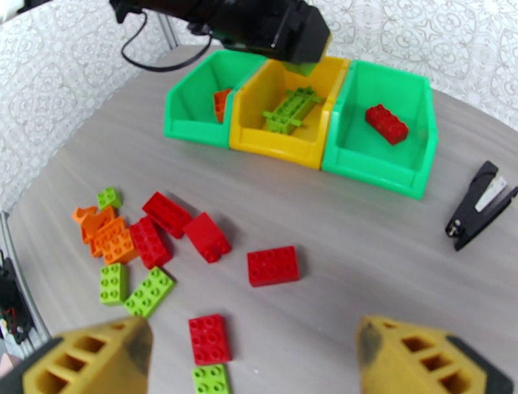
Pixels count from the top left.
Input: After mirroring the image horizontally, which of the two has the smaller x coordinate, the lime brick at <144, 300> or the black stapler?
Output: the black stapler
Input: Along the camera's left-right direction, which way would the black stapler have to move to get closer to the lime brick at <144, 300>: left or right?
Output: left
